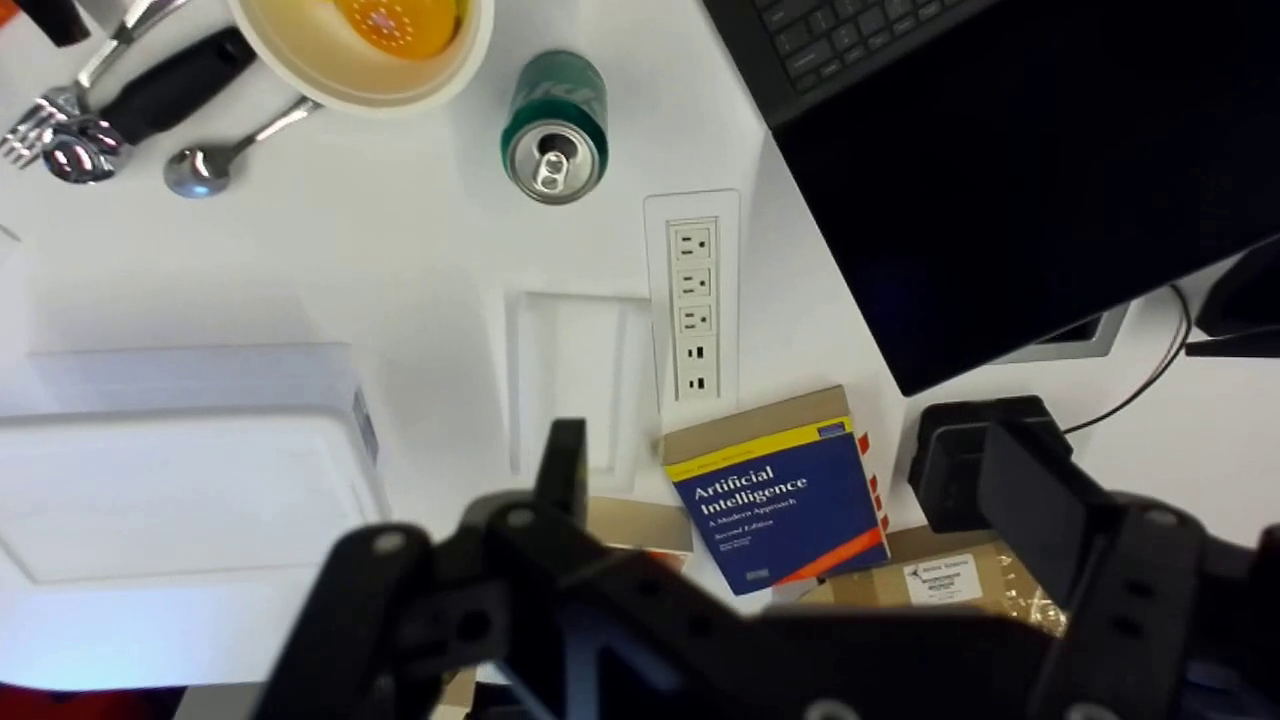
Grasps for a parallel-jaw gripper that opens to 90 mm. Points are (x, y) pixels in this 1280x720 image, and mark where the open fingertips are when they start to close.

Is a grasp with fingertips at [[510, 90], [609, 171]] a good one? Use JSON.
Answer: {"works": true}

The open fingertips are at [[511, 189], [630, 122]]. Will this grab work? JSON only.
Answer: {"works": true}

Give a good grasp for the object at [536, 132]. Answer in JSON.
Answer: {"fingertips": [[488, 128], [624, 149]]}

